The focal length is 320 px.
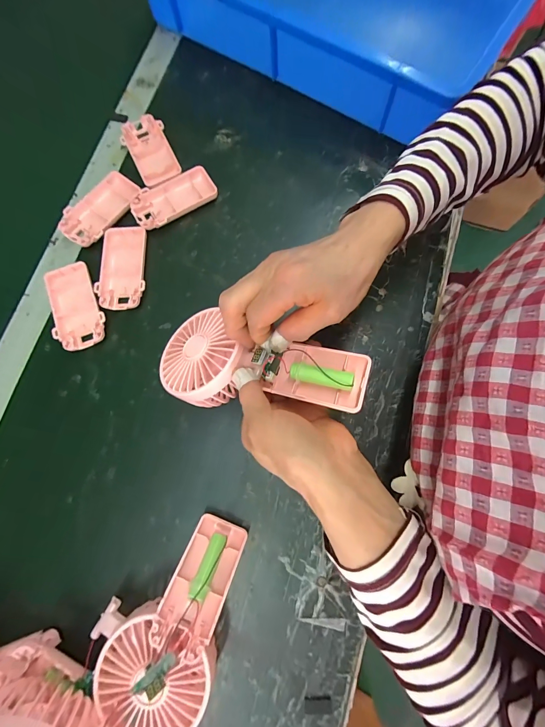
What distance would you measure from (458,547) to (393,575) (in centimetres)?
4.8

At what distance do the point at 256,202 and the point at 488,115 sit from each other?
0.23 metres

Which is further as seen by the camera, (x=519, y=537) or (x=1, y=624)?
(x=1, y=624)

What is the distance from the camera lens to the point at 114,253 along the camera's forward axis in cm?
35.1

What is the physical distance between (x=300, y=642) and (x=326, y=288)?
0.989 feet

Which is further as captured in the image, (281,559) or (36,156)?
(36,156)

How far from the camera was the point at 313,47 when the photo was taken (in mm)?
328

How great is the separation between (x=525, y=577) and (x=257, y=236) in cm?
35.1

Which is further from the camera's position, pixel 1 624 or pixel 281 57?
pixel 281 57

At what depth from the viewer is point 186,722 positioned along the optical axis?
0.23m

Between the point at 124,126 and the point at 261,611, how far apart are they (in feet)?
1.80

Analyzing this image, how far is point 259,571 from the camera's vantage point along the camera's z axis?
29.2 centimetres

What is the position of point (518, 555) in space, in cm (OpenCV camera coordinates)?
(11.7, 9.1, 15.0)

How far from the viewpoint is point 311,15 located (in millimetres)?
624

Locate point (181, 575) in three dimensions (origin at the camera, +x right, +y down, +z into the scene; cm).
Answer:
(-7.4, 17.4, 25.9)

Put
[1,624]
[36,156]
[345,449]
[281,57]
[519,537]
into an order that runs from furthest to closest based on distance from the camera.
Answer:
[36,156]
[281,57]
[1,624]
[345,449]
[519,537]

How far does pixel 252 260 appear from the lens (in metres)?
0.35

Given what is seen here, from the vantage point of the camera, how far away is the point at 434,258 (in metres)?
0.34

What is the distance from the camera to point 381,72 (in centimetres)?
31.0

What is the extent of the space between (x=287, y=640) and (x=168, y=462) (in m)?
0.19

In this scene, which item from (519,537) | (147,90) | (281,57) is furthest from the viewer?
(147,90)

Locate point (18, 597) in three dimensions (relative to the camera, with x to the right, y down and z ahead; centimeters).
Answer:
(-23.6, 21.7, 29.3)

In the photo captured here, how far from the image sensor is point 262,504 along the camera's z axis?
0.30 m
